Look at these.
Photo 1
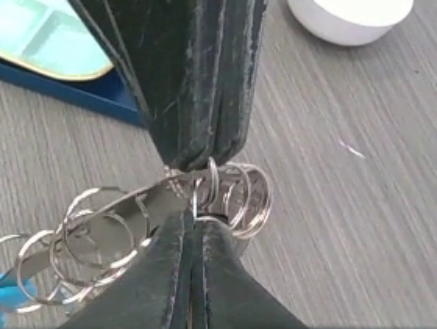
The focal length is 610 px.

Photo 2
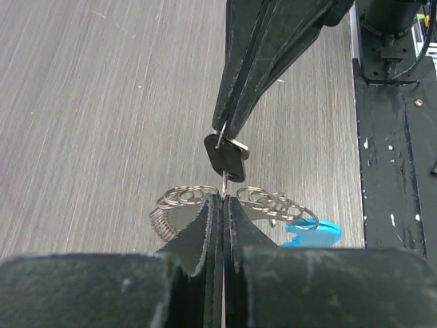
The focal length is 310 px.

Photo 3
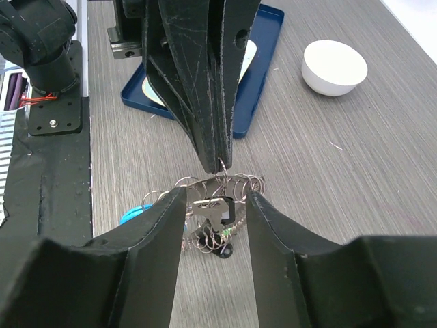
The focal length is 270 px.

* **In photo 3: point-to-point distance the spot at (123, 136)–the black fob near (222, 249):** 8.5 in
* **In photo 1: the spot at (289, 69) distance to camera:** 19.9 in
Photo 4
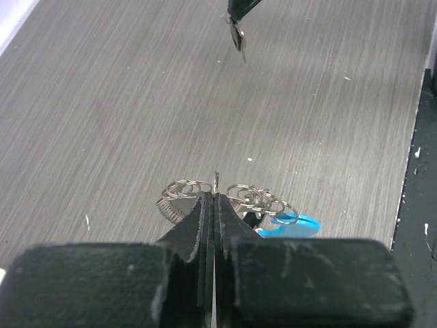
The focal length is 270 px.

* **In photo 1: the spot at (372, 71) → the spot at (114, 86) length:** 9.0 in
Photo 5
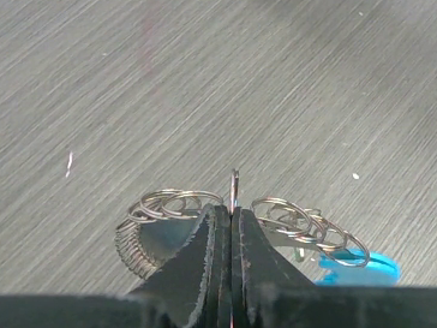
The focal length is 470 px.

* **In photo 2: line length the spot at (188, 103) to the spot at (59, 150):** 7.0 in
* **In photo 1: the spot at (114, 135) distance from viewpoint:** 16.7 in
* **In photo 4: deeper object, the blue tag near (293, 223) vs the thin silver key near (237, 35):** the thin silver key
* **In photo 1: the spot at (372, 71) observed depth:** 21.0 in
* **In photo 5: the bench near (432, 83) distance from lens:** 16.6 in
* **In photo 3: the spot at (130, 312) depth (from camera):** 2.6 in
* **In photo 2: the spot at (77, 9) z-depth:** 20.0 in
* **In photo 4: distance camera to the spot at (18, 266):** 1.3 in
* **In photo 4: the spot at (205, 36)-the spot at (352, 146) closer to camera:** the spot at (352, 146)
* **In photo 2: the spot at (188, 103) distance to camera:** 16.4 in
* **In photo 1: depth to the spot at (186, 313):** 3.5 in
